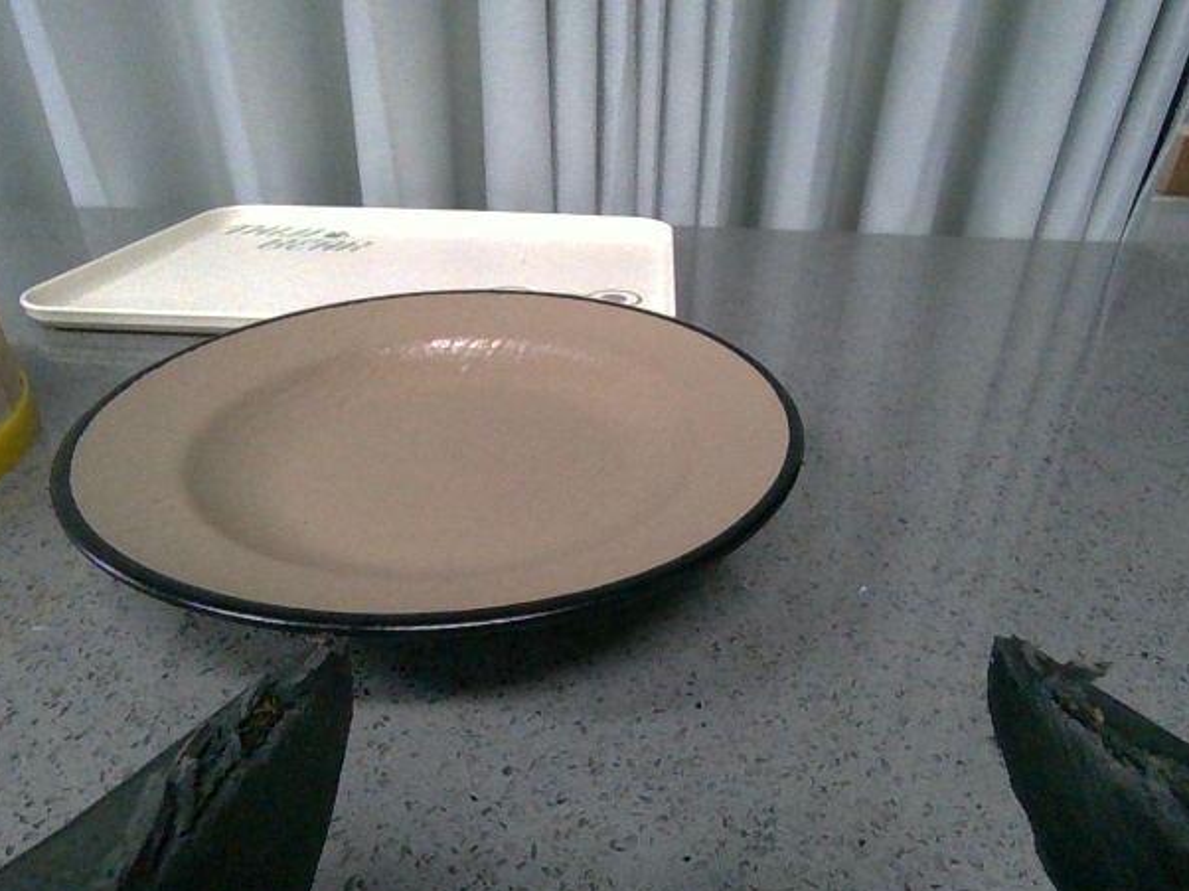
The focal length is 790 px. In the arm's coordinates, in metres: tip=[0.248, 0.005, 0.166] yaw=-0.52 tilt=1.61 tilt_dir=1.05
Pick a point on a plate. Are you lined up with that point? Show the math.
Plate: at (431, 465)
Going straight down, the gripper lands: below the image
Gap right in the image: about -0.067 m
Gap up in the image: about 0.176 m
Image right, in the arm's axes = (cos(yaw), sin(yaw)) = (cos(-0.52), sin(-0.52)) = (0.868, -0.497)
Image up, in the arm's axes = (-sin(yaw), cos(yaw)) = (0.497, 0.868)
Move = gap right * image right + gap up * image up = -0.067 * (0.868, -0.497) + 0.176 * (0.497, 0.868) = (0.029, 0.186) m
Goal = tip + move = (0.248, 0.005) + (0.029, 0.186) = (0.277, 0.191) m
Distance to move = sqrt(0.029^2 + 0.186^2) = 0.188 m
Lined up (within 0.02 m)? 0.188 >= 0.02, so no
